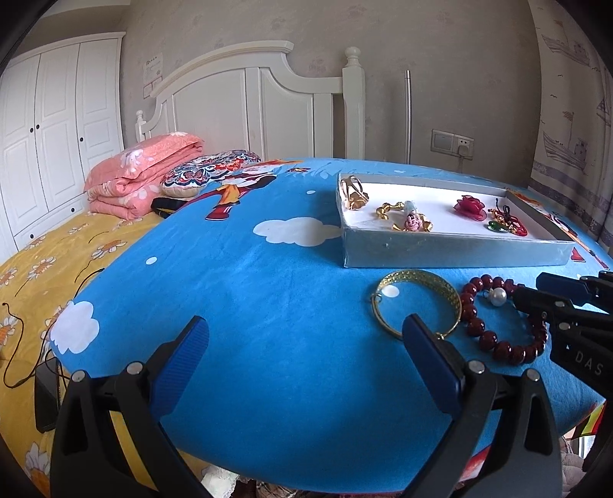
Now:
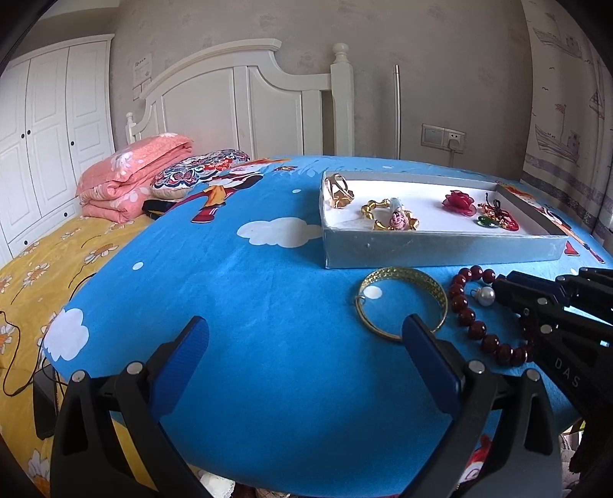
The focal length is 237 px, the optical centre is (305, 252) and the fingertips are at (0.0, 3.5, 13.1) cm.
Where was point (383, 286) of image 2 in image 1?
[400, 286]
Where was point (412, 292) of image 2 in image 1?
[427, 292]
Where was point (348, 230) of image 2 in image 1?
[368, 229]
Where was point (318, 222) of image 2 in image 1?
[335, 222]
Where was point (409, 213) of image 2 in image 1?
[423, 216]
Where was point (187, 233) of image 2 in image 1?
[202, 230]
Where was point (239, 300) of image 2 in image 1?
[257, 297]
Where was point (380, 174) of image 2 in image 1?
[392, 177]
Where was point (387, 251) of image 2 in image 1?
[404, 251]
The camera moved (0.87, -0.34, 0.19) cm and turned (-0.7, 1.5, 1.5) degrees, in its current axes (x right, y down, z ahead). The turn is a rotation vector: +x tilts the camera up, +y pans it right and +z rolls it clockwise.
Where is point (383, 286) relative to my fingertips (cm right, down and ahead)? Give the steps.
Same point in image 1: (400, 286)
Lens distortion: too large to triangulate
Depth by eye ≈ 15.8 cm
Right of the camera ≈ 5.4 cm
Down from the camera ≈ 2.4 cm
From the fingertips = (right, down, depth) - fingertips = (5.4, 2.4, 15.8) - (0.0, 3.5, 13.1) = (5.4, -1.1, 2.7) cm
Between the fingers? no
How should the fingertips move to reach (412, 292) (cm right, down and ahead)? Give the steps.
Same point in image 1: (427, 292)
Lens distortion: too large to triangulate
Depth by eye ≈ 15.0 cm
Right of the camera ≈ 7.4 cm
Down from the camera ≈ 2.7 cm
From the fingertips = (right, down, depth) - fingertips = (7.4, 2.7, 15.0) - (0.0, 3.5, 13.1) = (7.4, -0.8, 1.9) cm
Between the fingers? no
